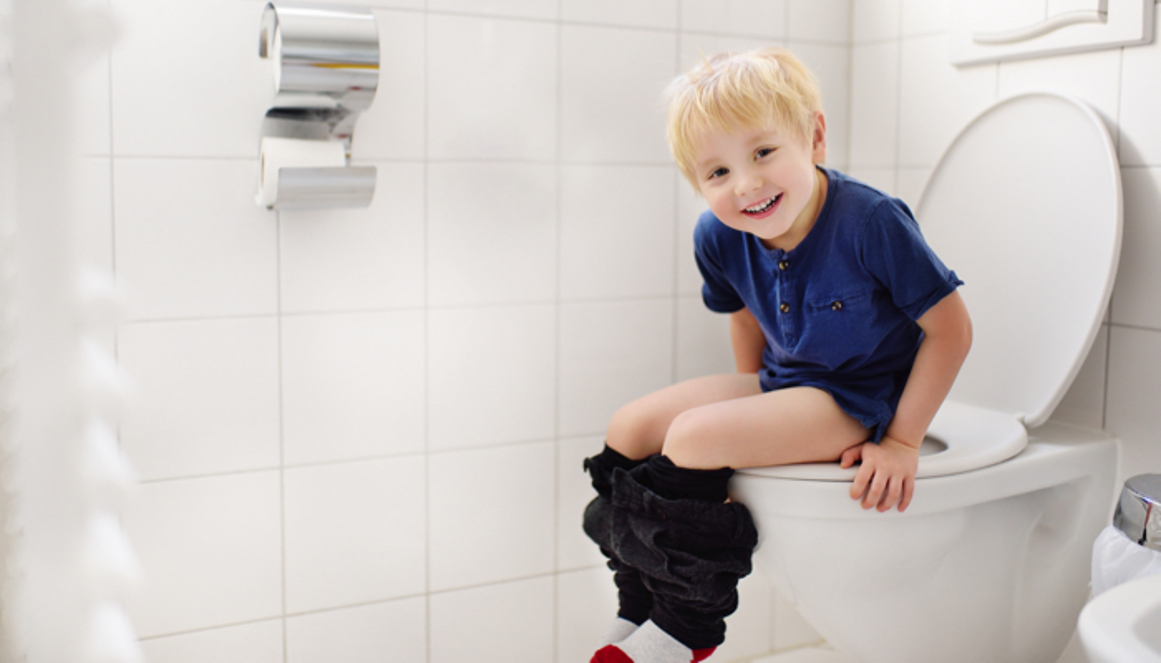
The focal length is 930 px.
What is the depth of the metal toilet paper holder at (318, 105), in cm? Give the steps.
Edge pixels: (318, 6), (318, 209)
Actual span ≈ 23.0 cm
Apparent span = 209 − 6 = 203 px
Distance = focal length × actual span ÷ apparent span = 930 × 23.0 ÷ 203 = 105.4 cm
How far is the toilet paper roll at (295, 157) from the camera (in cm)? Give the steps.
Edge pixels: (260, 164), (345, 164)
Actual span ≈ 10.0 cm
Apparent span = 345 − 260 = 85 px
Distance = focal length × actual span ÷ apparent span = 930 × 10.0 ÷ 85 = 109.4 cm
